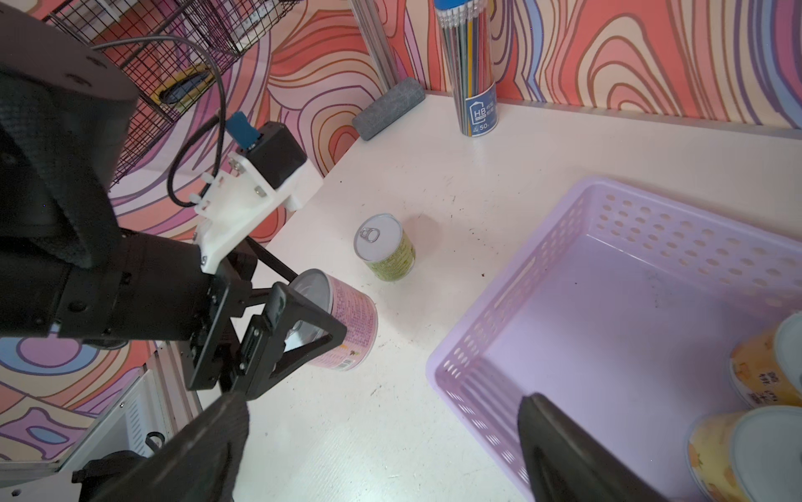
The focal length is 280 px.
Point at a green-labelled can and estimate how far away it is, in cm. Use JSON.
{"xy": [382, 244], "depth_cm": 39.0}
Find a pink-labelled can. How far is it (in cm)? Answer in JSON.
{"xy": [352, 307], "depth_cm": 24.5}
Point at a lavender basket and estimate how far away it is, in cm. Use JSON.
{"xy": [616, 312], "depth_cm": 29.4}
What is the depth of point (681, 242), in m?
0.262
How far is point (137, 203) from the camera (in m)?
0.478
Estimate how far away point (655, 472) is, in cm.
23.2
